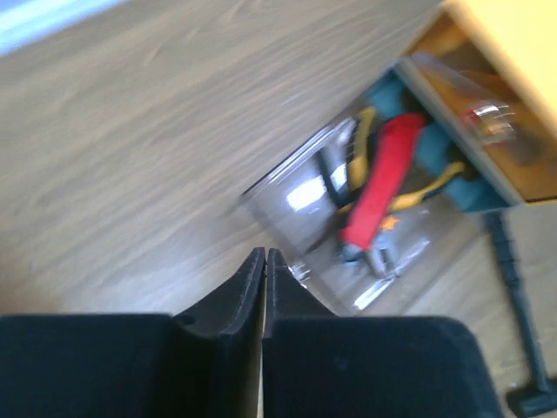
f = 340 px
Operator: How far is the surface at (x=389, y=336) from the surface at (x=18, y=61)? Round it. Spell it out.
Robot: forty centimetres
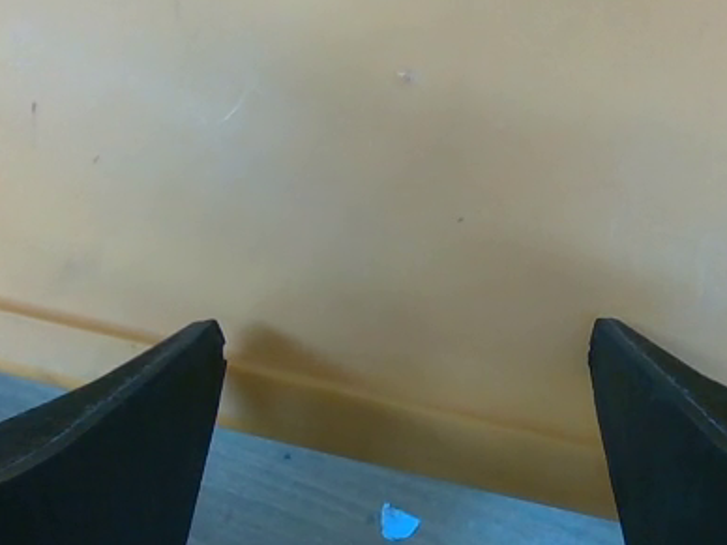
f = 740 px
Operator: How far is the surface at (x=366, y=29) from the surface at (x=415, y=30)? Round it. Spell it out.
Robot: one centimetre
